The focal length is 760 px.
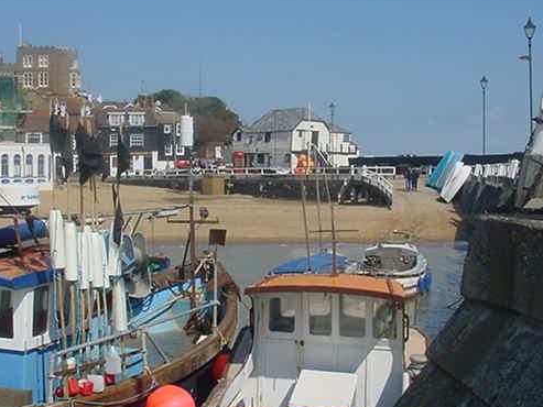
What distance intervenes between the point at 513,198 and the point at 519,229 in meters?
2.47

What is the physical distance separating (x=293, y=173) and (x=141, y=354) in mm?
50219

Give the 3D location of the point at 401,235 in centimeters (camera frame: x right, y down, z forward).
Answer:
(735, 185, 4318)

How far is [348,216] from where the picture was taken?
47926 mm

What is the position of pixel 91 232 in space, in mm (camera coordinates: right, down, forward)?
(-2627, 427, 10989)

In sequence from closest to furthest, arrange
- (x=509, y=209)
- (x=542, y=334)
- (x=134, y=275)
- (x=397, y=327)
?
1. (x=542, y=334)
2. (x=509, y=209)
3. (x=397, y=327)
4. (x=134, y=275)

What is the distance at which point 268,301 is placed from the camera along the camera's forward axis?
1069 centimetres

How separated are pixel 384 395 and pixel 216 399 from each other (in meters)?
2.26

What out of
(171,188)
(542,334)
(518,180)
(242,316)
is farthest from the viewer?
(171,188)

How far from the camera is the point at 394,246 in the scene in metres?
27.1

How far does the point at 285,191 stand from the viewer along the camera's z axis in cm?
5971

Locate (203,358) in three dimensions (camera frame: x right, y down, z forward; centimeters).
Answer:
(-120, 272, 1321)

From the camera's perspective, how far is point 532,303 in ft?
12.3

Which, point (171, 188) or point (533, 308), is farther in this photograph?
point (171, 188)

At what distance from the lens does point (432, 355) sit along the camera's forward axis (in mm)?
4448

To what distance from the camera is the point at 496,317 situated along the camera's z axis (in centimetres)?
411

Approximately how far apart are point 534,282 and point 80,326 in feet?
29.3

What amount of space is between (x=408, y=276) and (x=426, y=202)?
28.6 metres

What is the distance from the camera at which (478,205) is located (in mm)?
40980

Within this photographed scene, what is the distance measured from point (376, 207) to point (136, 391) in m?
41.6

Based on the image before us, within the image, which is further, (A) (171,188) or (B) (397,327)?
(A) (171,188)

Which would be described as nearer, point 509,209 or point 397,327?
point 509,209

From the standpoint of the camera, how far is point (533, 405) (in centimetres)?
341
